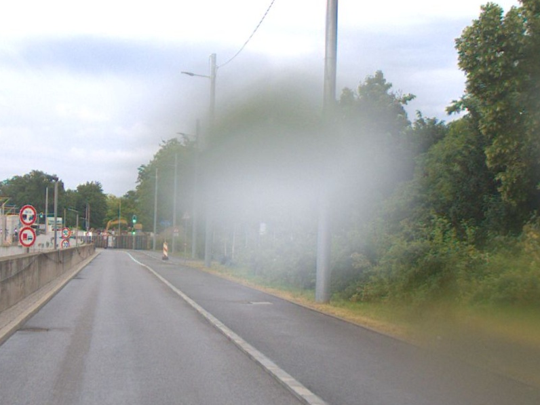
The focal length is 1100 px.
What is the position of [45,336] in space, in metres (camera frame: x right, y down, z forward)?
(-3.35, 1.92, 16.14)

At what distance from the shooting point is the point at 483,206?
98.4ft

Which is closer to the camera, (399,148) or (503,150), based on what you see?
(503,150)

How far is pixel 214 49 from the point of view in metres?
58.9

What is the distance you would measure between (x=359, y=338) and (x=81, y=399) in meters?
6.97

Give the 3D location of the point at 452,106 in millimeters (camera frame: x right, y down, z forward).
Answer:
(5863, -2955, 36370)

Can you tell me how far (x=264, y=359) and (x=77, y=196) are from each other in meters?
19.1

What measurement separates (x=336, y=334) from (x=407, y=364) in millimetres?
3912

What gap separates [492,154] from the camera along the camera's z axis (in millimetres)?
25601

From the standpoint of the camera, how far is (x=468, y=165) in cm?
3052

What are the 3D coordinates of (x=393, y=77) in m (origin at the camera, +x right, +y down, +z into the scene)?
(5.22, -5.08, 47.77)

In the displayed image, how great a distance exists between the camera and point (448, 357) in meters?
13.7

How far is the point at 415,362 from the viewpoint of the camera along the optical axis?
13226 mm

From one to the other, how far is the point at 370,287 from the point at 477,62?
5.70 m

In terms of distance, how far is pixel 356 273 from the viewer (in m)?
28.9

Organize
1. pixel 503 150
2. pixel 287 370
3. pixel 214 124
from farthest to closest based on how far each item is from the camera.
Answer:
pixel 214 124
pixel 503 150
pixel 287 370

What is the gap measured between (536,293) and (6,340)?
7.84m

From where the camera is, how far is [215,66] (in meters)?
59.1

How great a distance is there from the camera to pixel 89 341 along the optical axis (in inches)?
616

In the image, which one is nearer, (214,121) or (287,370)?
(287,370)

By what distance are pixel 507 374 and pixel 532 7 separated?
1655cm

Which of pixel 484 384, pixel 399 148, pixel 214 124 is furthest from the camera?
pixel 214 124

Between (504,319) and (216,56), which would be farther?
(216,56)
